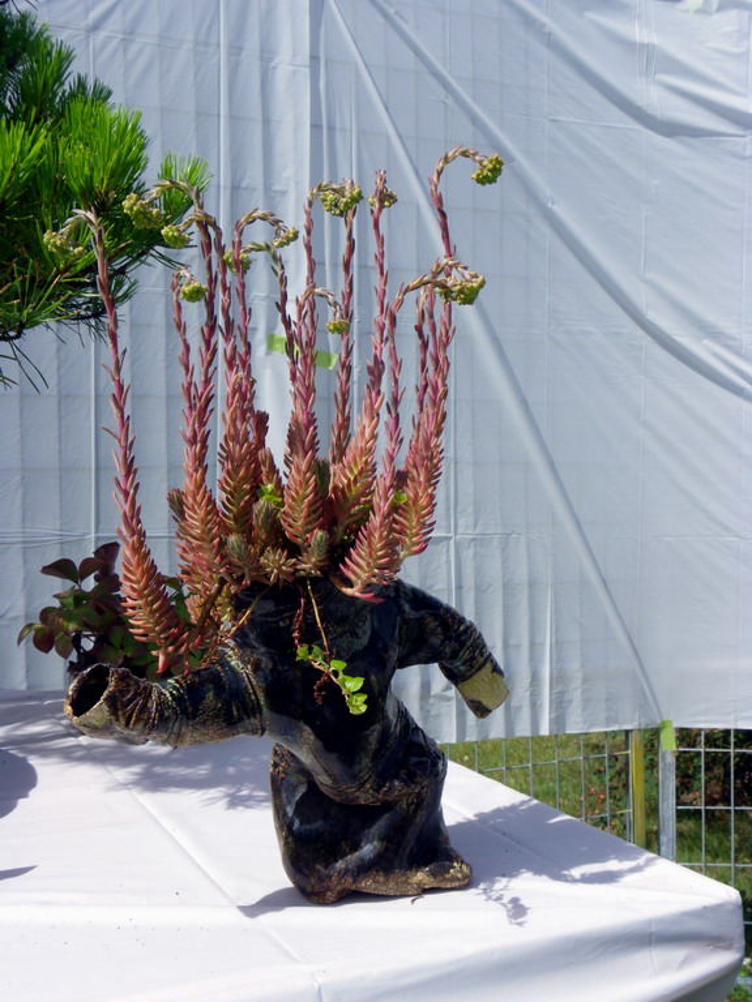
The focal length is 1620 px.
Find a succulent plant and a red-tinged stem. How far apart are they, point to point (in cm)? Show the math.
Succulent plant: at (315, 479), depth ≈ 111.2 cm
Red-tinged stem: at (131, 529), depth ≈ 108.4 cm
Difference in the image plane ≈ 12.7 cm
Depth difference = 111.2 - 108.4 = 2.8 cm
Total distance = sqrt(difference in the image plane^2 + depth difference^2) = sqrt(12.7^2 + 2.8^2) = 13.0 cm
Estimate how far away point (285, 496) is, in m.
1.115
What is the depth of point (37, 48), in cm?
159.8
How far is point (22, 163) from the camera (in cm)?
136.0
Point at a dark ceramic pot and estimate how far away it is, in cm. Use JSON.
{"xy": [317, 736], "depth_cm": 115.8}
